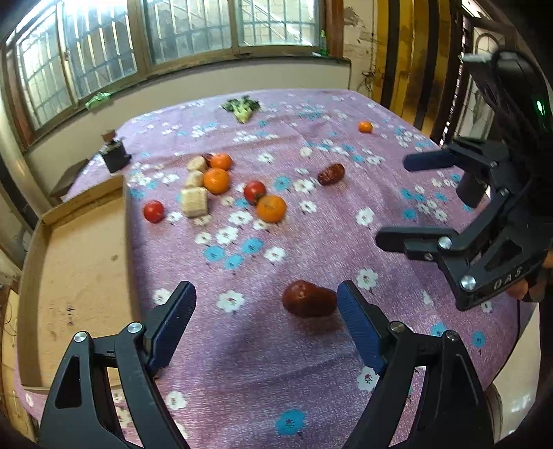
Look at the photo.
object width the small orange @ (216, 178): 0.036 m.
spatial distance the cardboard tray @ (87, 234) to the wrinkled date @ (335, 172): 0.381 m.
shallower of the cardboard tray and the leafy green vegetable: The cardboard tray.
